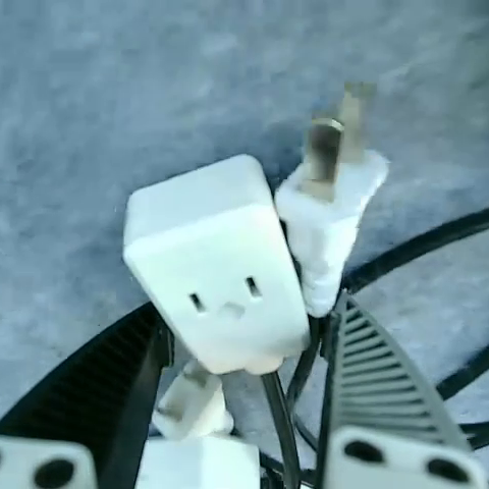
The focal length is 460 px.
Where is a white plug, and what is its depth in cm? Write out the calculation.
Pixel: (192, 412)
Endpoints: (178, 439), (220, 380)
Apparent size = √((220 − 178)² + (439 − 380)²) = 72 px
Real size ≈ 2.4 cm
Depth = focal length × real size / apparent size = 460 × 2.4 / 72 = 15.3 cm
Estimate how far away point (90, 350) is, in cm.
10.3
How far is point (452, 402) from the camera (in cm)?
17.4
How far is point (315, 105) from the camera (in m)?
0.088
